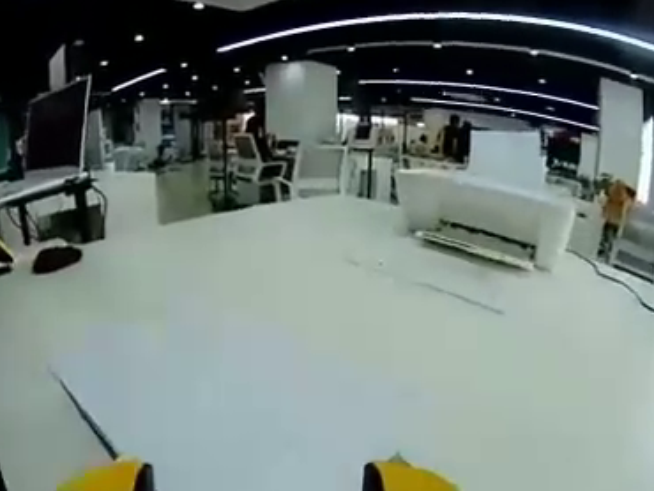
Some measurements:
Q1. Q: distance between the monitor seen at (55, 128) and the spot at pixel (418, 216)? [centimetres]
A1. Approx. 95 cm

Q2. Find the distance between the spot at pixel (561, 419) and the spot at pixel (333, 158). [centimetres]
A2. Approx. 296 cm

Q3. How far is the spot at pixel (43, 120) from me, looking through this camera? [centimetres]
A3. Approx. 77 cm

Q4. how far apart the spot at pixel (191, 189) and the spot at pixel (43, 120)
[centimetres]
A4. Approx. 430 cm

Q5. The monitor seen at (55, 128) and the spot at pixel (333, 158): which is further from the camera?
A5. The spot at pixel (333, 158)

